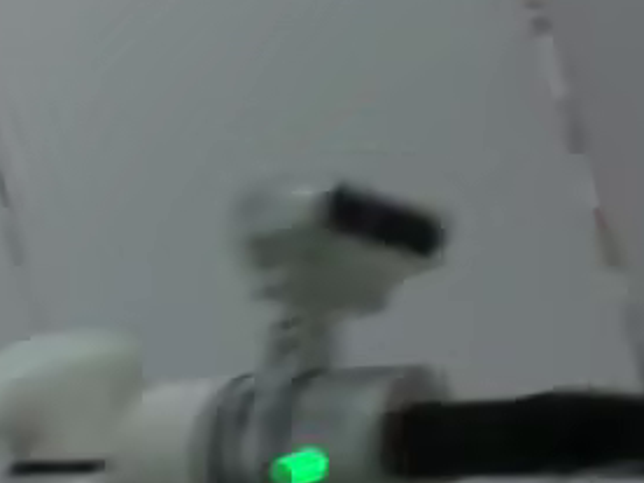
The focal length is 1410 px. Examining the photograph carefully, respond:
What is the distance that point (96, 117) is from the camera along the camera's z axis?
0.935 metres

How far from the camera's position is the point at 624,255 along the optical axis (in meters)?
1.026

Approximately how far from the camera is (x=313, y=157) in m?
0.972

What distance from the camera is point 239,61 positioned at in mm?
964

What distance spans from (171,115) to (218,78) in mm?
42

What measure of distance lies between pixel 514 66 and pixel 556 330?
191 mm

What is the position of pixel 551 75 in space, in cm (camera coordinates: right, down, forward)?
(16.7, -12.0, 102.2)

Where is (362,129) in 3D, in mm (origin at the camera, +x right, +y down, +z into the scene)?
(29, -78, 983)

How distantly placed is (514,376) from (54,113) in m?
0.366

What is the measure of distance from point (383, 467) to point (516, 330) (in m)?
0.512

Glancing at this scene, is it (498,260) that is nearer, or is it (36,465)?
(36,465)

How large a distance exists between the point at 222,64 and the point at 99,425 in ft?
1.413

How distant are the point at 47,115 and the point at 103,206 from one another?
0.070 m

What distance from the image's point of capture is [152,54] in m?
0.949

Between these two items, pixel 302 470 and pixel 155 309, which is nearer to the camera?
pixel 302 470

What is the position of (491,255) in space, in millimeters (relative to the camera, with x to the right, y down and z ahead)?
(120, 10, 1000)

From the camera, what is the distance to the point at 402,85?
993mm

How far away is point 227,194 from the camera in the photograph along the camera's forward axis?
3.130 feet

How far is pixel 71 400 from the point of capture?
1.894ft

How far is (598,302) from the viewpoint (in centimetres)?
101.8
